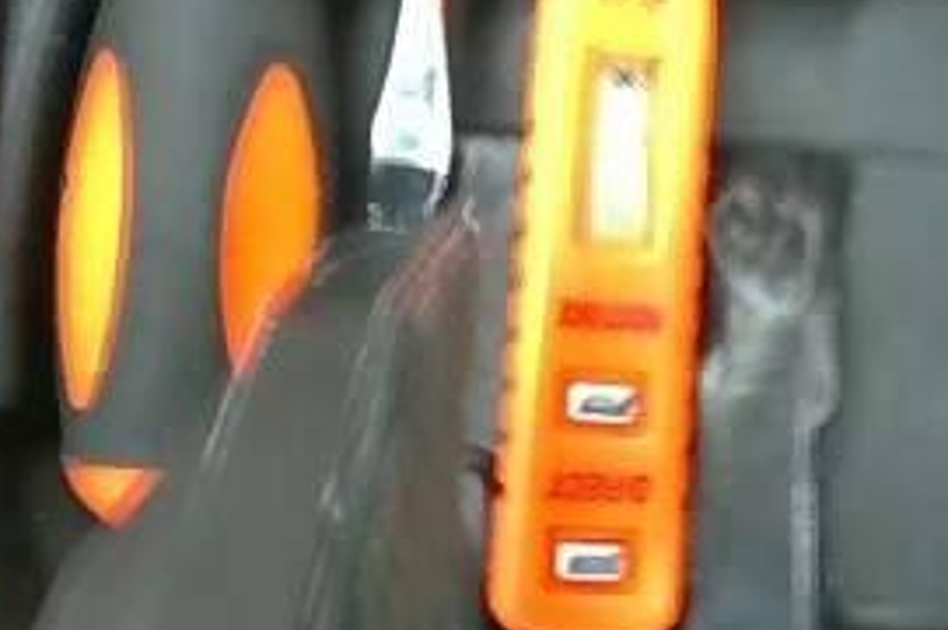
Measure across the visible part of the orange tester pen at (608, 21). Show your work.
True size: about 1.9 cm
Endpoints: (535, 17), (717, 28)
Size in pixels = sqrt((717 - 535)^2 + (28 - 17)^2) = 182 px
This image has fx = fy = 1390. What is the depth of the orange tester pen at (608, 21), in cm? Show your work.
Depth = focal length * true size / size in pixels = 1390 * 1.9 / 182 = 14.5 cm
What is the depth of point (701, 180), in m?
0.14
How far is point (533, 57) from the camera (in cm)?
14.1
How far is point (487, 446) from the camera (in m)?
0.14
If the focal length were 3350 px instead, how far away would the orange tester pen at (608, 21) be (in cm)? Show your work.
Depth = focal length * true size / size in pixels = 3350 * 1.9 / 182 = 35.0 cm
